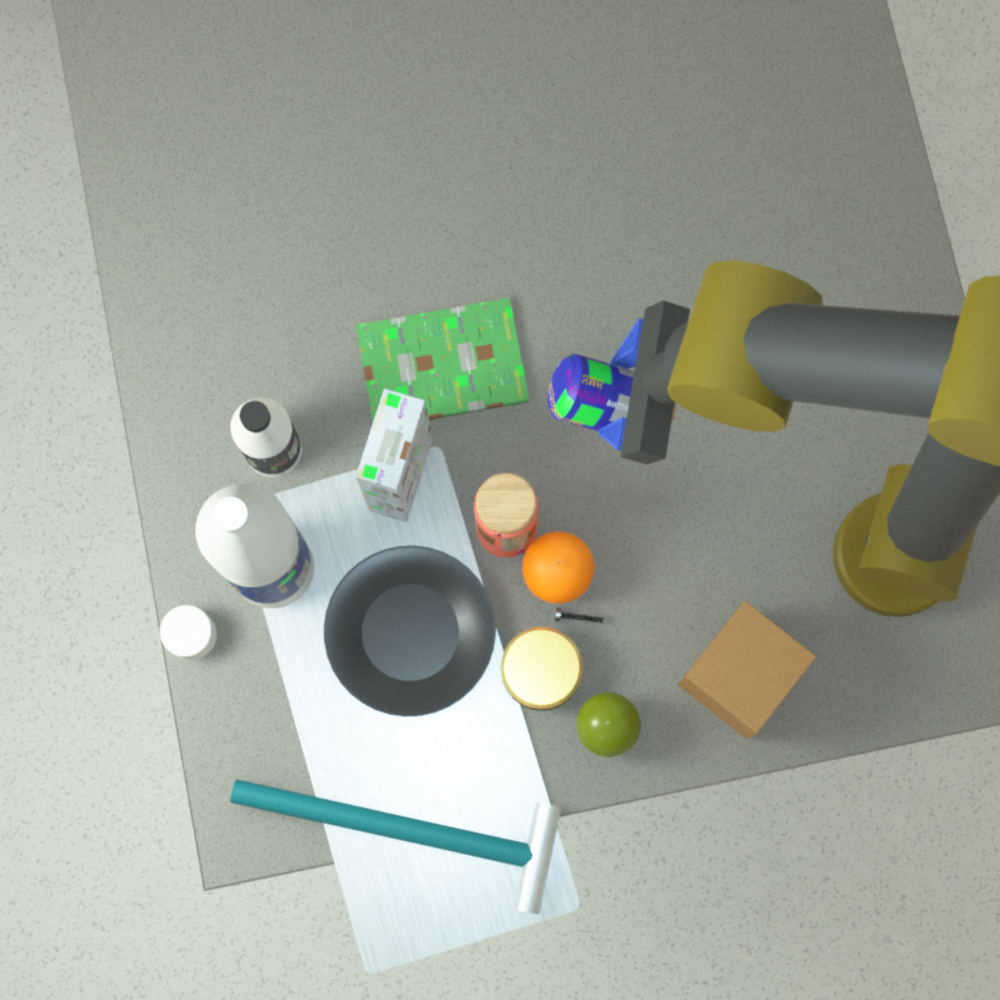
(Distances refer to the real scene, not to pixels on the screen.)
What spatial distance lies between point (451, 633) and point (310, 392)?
1.003ft

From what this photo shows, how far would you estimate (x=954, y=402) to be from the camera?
1.29m

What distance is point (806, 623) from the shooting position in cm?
197.9

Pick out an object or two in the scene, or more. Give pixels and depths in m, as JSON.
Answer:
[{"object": "bottle", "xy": [266, 437], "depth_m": 1.886}, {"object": "box", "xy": [395, 455], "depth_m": 1.830}]

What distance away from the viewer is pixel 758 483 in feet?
6.59

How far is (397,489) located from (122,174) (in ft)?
1.76

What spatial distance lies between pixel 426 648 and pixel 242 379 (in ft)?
1.17

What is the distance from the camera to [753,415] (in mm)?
1504

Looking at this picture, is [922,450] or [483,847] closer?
[922,450]

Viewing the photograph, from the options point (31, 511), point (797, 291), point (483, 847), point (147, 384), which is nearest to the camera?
point (797, 291)

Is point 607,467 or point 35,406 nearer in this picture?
point 607,467

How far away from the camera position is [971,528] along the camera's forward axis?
1686 mm

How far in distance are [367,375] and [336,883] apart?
109.5 cm

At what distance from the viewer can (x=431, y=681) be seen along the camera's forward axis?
1960mm

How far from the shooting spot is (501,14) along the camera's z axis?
2.11 metres

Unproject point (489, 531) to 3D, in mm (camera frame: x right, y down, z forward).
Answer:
(-10, 31, 1868)

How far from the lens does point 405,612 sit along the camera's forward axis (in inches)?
77.82

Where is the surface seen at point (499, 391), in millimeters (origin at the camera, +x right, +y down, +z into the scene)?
(-1, -117, 2020)
